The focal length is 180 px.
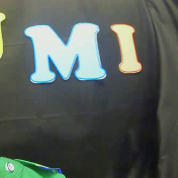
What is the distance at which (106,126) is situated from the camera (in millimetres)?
934

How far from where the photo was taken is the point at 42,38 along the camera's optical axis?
0.753m

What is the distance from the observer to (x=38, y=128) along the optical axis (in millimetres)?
787

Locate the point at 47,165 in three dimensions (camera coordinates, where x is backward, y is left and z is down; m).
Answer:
(-0.833, 0.189, 0.455)

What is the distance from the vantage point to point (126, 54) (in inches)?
36.66

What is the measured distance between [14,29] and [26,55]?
0.496 ft

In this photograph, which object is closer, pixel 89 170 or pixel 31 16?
pixel 31 16

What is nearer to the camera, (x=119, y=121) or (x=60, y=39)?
(x=60, y=39)

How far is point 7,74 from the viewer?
0.715 meters

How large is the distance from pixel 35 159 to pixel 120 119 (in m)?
0.519

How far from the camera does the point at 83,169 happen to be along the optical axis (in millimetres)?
926

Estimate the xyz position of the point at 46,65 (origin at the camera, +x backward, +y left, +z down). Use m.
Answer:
(-0.772, 0.184, -0.120)

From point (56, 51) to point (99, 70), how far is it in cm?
22.8

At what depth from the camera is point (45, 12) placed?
0.746m

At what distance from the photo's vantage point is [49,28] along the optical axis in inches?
29.90

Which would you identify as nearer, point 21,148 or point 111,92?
point 21,148

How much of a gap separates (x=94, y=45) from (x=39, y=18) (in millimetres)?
291

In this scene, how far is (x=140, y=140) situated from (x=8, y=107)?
32.85 inches

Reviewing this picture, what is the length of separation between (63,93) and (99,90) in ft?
0.602

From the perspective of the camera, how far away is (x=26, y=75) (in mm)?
746

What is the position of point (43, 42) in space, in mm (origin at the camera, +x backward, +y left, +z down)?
(-756, 184, -240)
